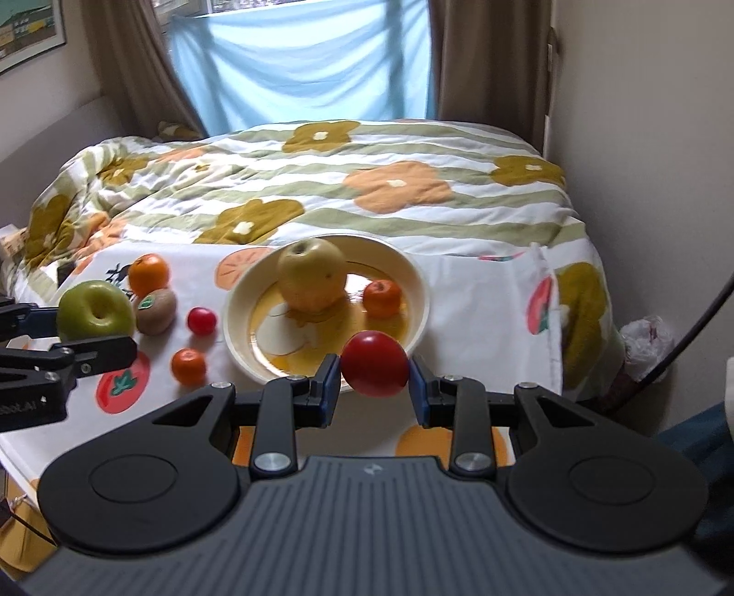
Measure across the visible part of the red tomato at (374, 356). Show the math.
Actual size ≈ 2.7 cm
Opposite edges: (374, 330), (374, 397)
Size in pixels = 397 − 330 = 67 px
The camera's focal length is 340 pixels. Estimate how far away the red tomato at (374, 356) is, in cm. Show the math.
Distance = focal length × actual size ÷ size in pixels = 340 × 2.7 ÷ 67 = 13.7 cm
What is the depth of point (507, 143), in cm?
109.1
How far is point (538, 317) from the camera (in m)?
0.298
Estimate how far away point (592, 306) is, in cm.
53.5
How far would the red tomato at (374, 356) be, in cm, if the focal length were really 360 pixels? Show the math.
Distance = focal length × actual size ÷ size in pixels = 360 × 2.7 ÷ 67 = 14.5 cm
